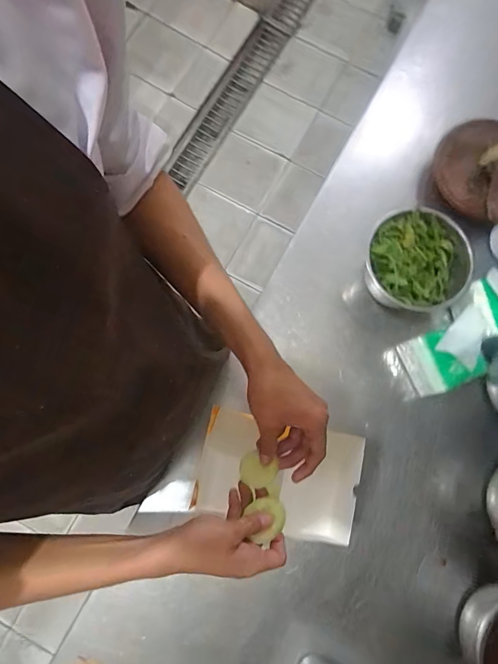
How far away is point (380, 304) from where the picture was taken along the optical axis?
2.256 feet

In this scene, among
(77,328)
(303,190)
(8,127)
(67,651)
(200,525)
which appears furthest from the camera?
(303,190)

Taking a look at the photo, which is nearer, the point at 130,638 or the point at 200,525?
the point at 200,525

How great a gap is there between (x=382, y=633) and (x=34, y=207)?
2.394 ft

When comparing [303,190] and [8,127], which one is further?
[303,190]

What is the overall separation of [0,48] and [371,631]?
30.18 inches

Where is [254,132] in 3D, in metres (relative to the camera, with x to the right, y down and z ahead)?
(0.019, -0.888, 1.770)

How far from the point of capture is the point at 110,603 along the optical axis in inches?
20.51

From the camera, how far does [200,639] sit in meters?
0.52

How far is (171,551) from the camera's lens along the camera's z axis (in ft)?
1.09

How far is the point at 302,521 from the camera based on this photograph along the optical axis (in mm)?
542

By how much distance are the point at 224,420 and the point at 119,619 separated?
33.0 centimetres

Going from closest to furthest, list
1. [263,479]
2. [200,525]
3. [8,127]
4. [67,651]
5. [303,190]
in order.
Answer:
[8,127]
[200,525]
[263,479]
[67,651]
[303,190]

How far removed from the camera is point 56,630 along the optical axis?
1187 mm

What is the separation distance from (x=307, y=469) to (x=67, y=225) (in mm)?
338

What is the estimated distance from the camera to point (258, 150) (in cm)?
174.9

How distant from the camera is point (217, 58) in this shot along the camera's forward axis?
1.84 m

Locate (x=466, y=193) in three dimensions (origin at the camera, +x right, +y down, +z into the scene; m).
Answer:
(0.398, -0.251, 0.727)

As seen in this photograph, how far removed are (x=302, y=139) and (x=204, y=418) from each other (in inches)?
62.66

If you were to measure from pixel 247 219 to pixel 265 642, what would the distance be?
4.909 ft

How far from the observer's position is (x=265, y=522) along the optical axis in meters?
0.39

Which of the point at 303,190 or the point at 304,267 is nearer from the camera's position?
the point at 304,267

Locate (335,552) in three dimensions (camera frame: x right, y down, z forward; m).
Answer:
(0.133, 0.338, 0.552)
